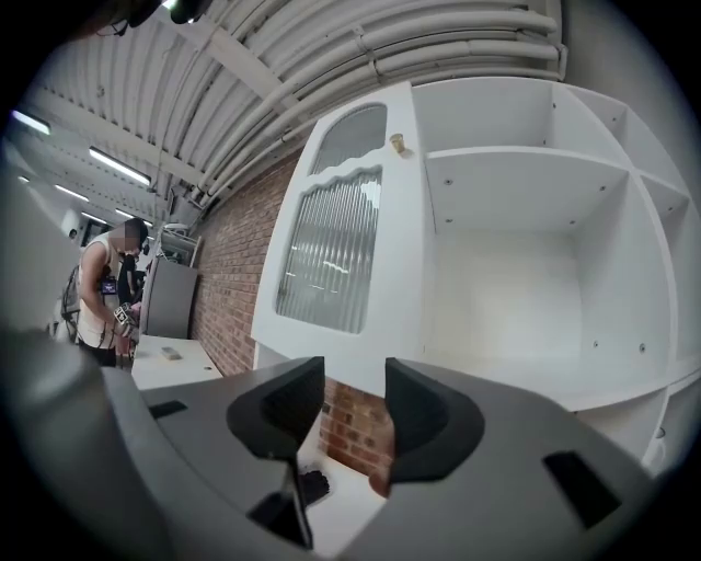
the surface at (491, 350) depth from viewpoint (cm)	29.4
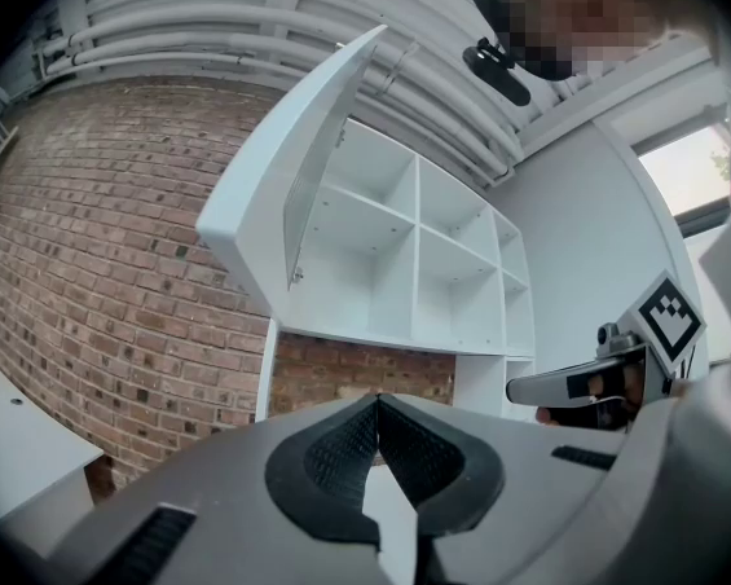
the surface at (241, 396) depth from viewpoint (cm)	49.5
